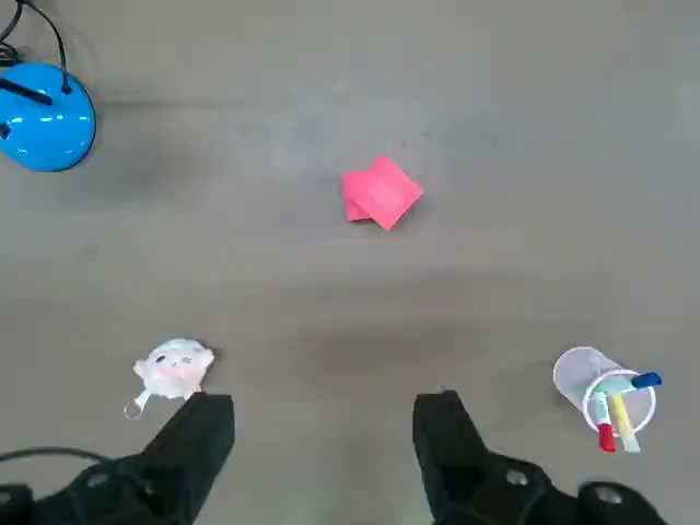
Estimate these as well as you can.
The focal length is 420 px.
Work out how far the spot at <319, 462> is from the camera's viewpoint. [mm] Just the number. 647
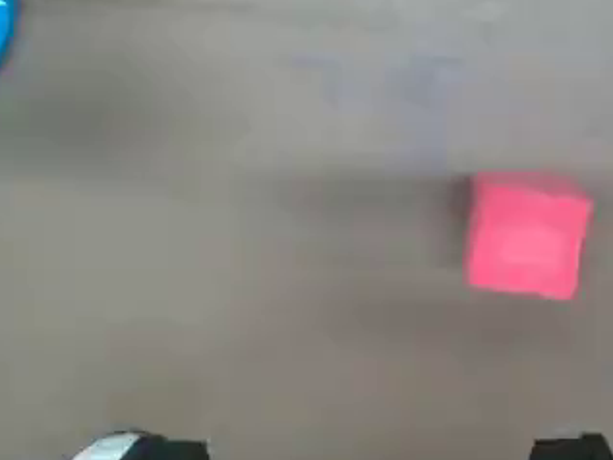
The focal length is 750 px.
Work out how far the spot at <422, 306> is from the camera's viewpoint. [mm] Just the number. 551
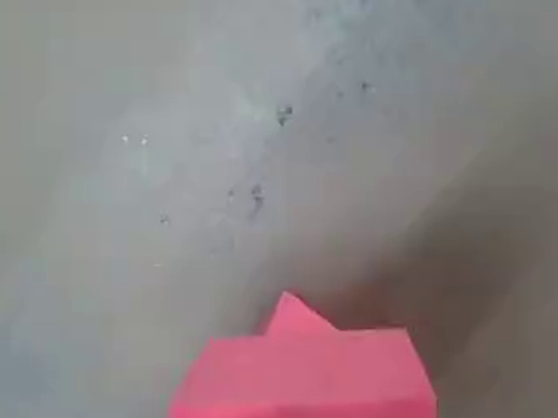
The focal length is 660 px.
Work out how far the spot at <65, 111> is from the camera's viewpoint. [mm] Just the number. 268
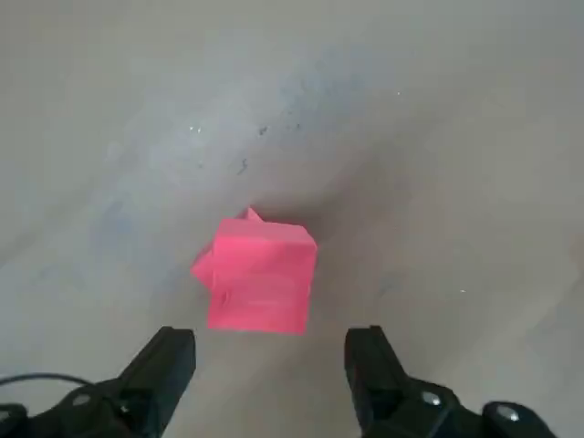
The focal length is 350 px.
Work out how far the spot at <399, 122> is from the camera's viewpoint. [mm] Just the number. 328
